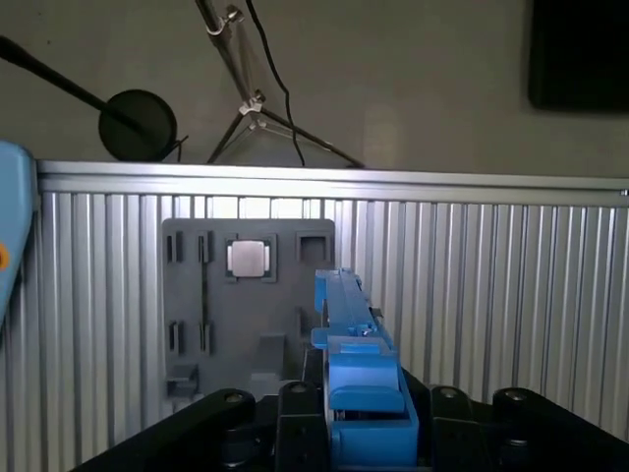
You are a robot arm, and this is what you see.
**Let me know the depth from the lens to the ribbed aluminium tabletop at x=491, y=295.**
50.2 centimeters

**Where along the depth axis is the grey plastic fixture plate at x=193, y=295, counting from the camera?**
46.0 centimeters

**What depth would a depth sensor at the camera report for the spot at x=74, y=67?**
121.0 centimeters

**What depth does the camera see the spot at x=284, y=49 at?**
126.5 centimeters

